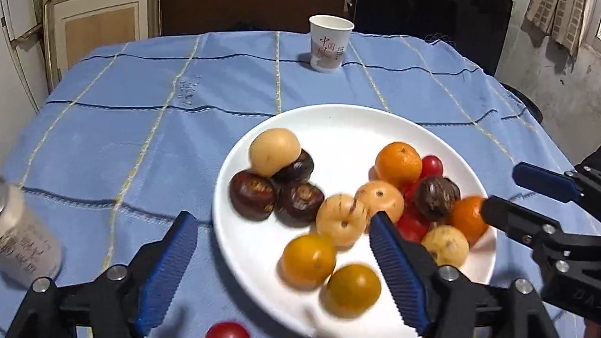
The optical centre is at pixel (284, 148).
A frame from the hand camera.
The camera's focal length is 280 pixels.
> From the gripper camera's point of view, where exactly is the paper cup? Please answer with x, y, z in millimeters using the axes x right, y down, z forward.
[70, -169, 403]
